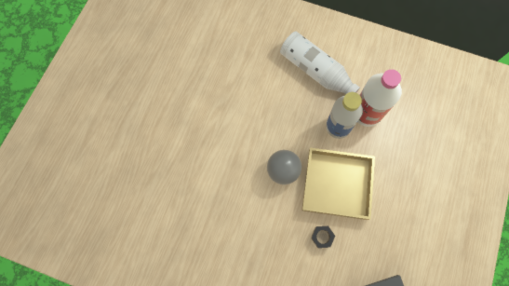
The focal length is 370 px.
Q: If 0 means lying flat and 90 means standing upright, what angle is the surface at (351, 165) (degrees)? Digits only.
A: 0
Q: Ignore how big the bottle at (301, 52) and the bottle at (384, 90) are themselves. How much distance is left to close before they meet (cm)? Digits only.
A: 1.0
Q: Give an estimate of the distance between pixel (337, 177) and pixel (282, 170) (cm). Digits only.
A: 12.5
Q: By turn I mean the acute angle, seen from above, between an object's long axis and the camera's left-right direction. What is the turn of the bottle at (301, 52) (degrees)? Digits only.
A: 41
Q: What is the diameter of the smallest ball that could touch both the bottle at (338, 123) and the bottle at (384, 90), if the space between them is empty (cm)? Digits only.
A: 1.1
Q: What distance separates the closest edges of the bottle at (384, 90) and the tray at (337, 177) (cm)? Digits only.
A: 6.8
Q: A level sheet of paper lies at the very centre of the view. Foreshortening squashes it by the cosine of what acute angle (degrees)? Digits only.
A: 15
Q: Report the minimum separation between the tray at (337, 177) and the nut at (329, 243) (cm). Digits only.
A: 2.1
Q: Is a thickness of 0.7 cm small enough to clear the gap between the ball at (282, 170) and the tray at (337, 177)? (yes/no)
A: yes
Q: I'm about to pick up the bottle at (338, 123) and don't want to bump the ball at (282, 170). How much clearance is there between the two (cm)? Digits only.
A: 8.6
